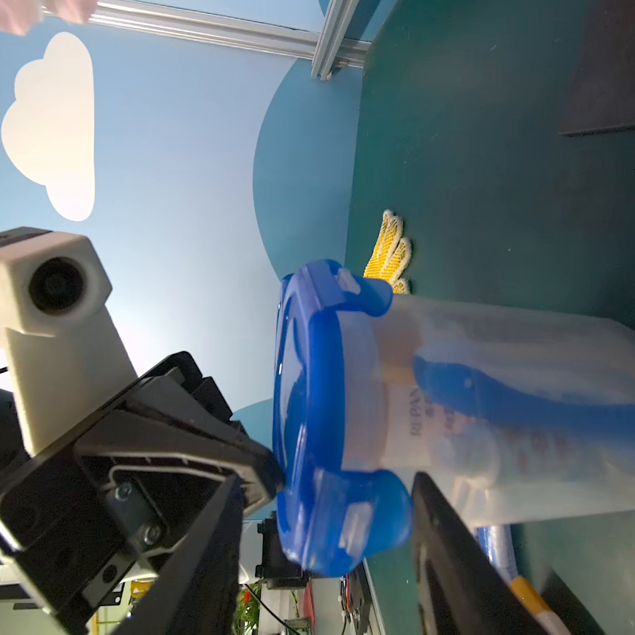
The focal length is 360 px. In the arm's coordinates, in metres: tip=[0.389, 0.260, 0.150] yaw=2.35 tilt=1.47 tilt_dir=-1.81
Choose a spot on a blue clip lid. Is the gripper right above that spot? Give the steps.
Blue clip lid: at (343, 512)
Going straight down, the gripper lands at: (379, 502)
Offset right in the image ≈ -0.005 m
Offset up in the image ≈ -0.002 m
Image right, in the arm's axes = (cos(yaw), sin(yaw)) = (cos(2.35), sin(2.35)) = (-0.703, 0.711)
Image up, in the arm's axes = (-sin(yaw), cos(yaw)) = (-0.711, -0.703)
Move = offset right × image right + offset up × image up = -0.005 × (-0.703, 0.711) + (-0.002) × (-0.711, -0.703) = (0.005, -0.002) m
Goal = tip + move = (0.389, 0.260) + (0.005, -0.002) = (0.394, 0.258) m
Length of the move = √(0.005² + (-0.002)²) = 0.005 m
Lined up (within 0.02 m)? 0.005 < 0.02, so yes
